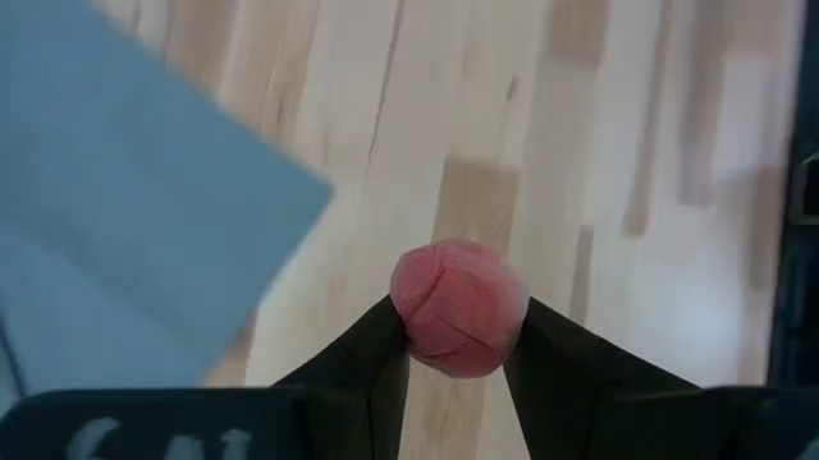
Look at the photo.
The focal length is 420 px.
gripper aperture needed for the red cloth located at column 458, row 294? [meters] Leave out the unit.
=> 0.03
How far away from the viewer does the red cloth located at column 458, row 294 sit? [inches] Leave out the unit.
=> 3
